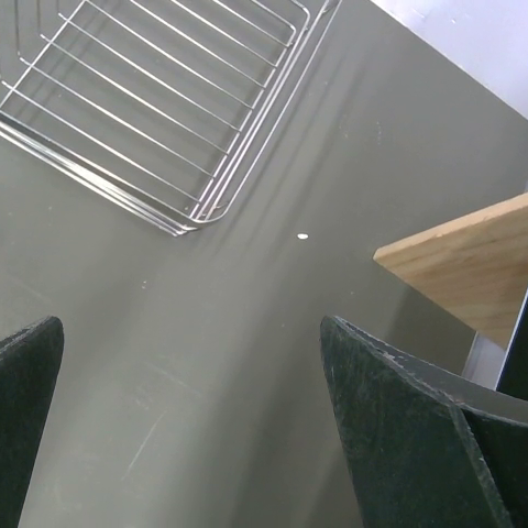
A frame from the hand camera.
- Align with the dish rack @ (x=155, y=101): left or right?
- left
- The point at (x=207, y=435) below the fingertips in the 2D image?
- yes
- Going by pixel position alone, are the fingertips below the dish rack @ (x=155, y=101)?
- yes
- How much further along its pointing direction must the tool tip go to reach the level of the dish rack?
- 327 mm
